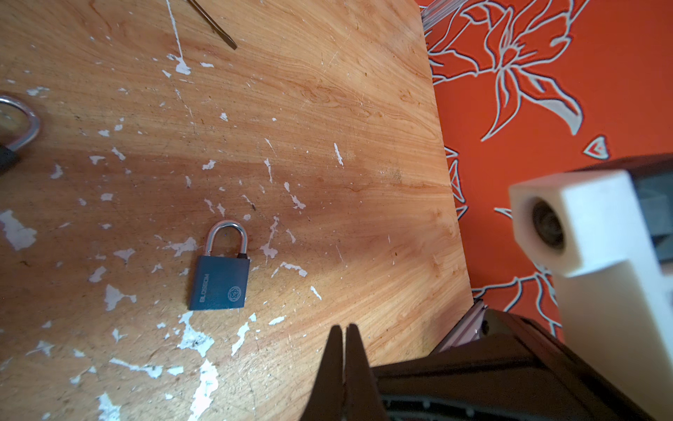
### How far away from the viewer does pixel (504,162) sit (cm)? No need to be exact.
56

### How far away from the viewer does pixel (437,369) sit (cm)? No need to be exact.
10

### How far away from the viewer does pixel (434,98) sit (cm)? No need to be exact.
58

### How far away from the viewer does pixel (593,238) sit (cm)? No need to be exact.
7

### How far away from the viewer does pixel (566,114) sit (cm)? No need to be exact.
48

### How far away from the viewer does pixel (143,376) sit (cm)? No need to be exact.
15

